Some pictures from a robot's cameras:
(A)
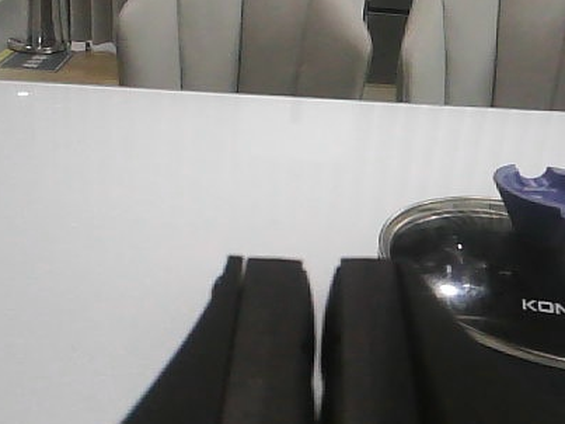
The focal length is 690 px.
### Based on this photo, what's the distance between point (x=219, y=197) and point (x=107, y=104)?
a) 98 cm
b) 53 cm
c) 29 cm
c

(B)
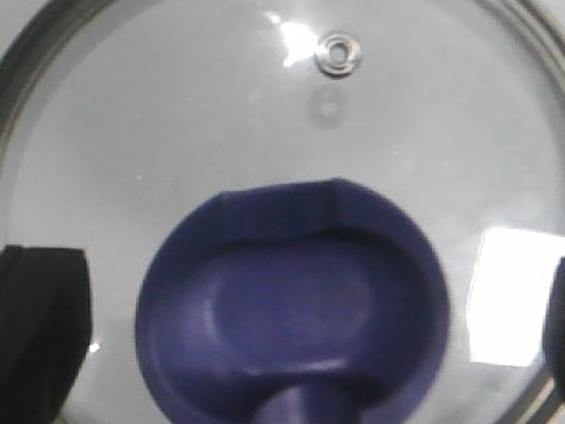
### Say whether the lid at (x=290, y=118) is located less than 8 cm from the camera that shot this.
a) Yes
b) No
b

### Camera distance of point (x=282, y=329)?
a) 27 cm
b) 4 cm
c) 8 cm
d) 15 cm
d

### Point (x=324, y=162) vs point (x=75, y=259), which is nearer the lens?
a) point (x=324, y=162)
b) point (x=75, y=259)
b

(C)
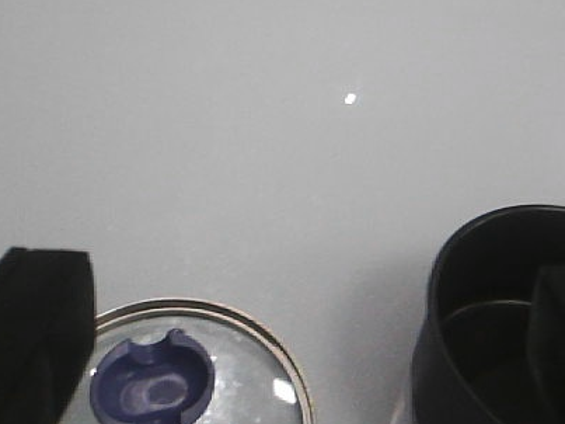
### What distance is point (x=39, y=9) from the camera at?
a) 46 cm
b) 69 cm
b

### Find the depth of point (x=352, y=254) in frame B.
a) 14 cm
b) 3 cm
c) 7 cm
a

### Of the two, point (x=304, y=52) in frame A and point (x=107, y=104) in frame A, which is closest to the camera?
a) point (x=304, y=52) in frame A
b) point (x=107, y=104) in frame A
b

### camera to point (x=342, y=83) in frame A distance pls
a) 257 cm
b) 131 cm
b

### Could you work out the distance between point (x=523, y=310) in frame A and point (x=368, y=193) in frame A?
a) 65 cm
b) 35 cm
b

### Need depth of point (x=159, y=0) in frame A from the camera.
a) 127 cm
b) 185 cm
a

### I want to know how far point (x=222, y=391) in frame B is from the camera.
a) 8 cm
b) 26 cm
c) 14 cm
c

